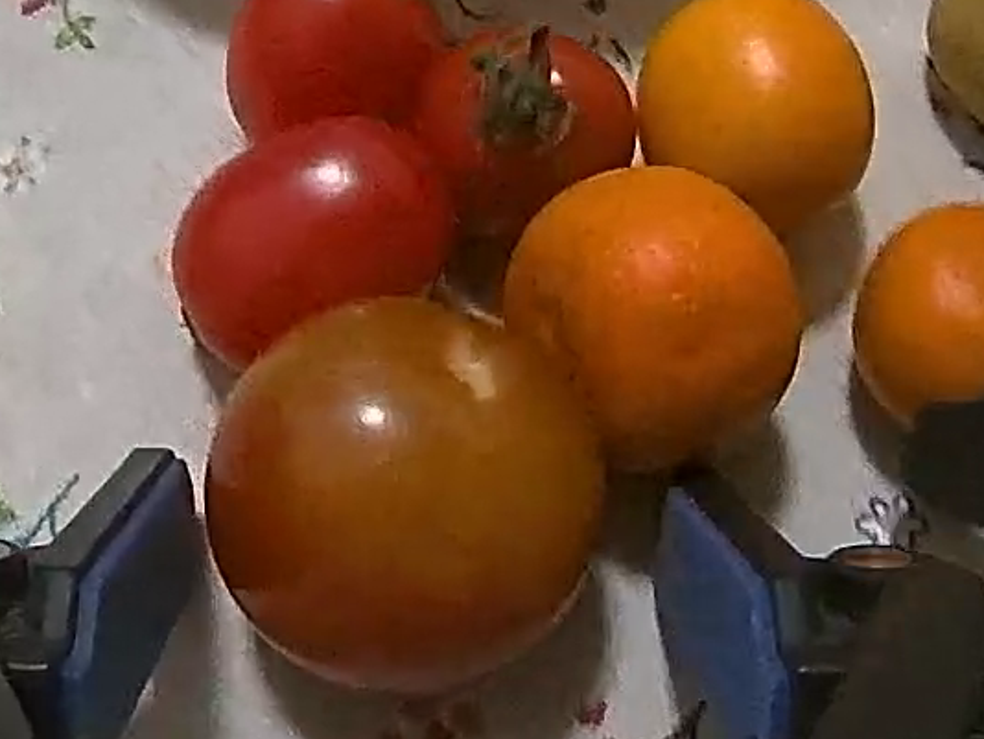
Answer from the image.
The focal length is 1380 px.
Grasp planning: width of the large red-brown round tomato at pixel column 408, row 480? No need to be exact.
40 millimeters
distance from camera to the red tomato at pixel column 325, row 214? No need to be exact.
156 millimeters
